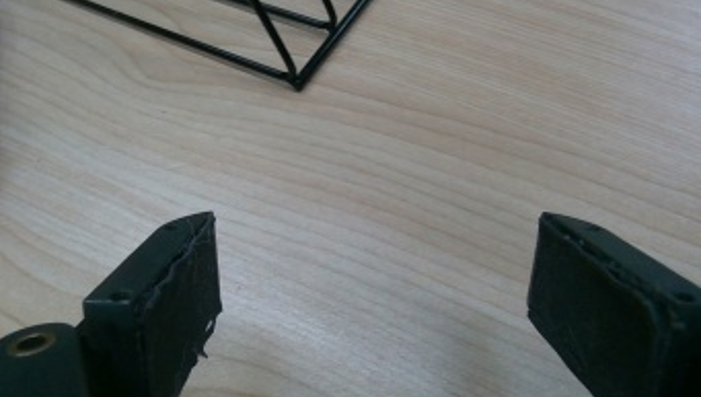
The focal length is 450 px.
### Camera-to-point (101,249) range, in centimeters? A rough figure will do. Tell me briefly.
Around 14 cm.

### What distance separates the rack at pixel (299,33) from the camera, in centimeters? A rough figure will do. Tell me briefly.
Somewhere near 19 cm.

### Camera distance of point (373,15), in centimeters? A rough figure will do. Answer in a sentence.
The depth is 20 cm.

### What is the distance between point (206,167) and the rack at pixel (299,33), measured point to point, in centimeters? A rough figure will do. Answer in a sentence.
I'd say 7 cm.

